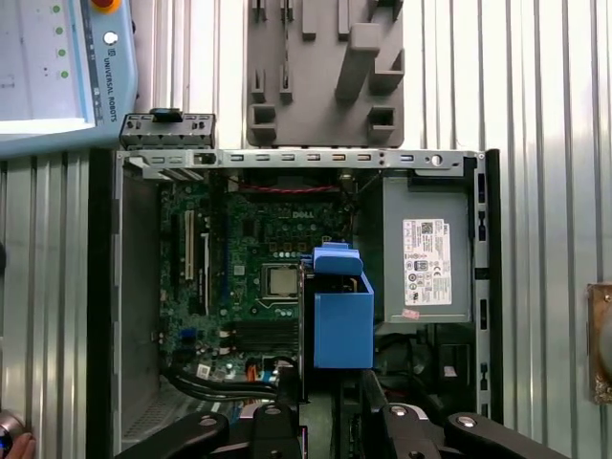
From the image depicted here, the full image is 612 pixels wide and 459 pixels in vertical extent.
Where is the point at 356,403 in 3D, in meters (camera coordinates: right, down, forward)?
(0.017, 0.058, 0.129)

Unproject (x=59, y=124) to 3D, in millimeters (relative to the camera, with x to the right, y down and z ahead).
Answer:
(-306, -136, 464)

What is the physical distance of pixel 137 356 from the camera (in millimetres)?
417

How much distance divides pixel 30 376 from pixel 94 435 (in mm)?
248

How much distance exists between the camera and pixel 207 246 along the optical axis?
0.406 m

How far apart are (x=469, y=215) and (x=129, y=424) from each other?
376 millimetres

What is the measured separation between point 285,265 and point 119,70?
1.032 ft

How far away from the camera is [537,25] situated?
51.6cm

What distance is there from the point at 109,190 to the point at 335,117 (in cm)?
29.5

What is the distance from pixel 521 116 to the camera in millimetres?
511

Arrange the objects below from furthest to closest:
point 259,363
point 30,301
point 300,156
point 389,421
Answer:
1. point 30,301
2. point 259,363
3. point 300,156
4. point 389,421

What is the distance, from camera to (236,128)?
499 mm

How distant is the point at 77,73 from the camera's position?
46.6 centimetres

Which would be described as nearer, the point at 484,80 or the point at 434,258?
the point at 434,258

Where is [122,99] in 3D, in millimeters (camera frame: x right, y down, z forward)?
(-224, -164, 458)

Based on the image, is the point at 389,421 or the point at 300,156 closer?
the point at 389,421

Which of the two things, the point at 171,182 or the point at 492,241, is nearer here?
the point at 492,241

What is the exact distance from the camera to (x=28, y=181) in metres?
0.491

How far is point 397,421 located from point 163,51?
539 mm

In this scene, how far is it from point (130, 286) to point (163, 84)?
27.5 centimetres

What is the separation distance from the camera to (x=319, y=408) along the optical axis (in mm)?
131

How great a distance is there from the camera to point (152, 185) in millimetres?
457

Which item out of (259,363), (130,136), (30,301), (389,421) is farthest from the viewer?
(30,301)
